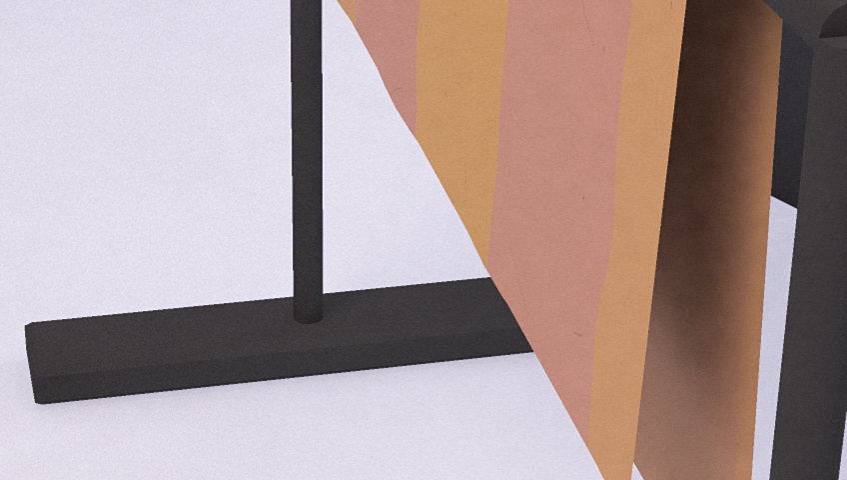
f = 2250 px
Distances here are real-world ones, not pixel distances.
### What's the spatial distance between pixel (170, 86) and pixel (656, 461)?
Around 47.9 centimeters.

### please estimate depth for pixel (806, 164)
It's about 26.2 centimeters away.

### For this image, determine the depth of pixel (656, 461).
The camera is 37.4 centimeters from pixel (656, 461).

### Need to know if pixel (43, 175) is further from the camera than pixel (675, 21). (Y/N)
Y.

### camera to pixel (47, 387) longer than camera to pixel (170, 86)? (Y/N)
N.

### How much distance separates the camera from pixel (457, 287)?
66.5 centimeters.

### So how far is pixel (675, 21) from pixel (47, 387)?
36.1 centimeters or so.

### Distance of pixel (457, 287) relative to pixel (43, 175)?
I'd say 16.9 centimeters.

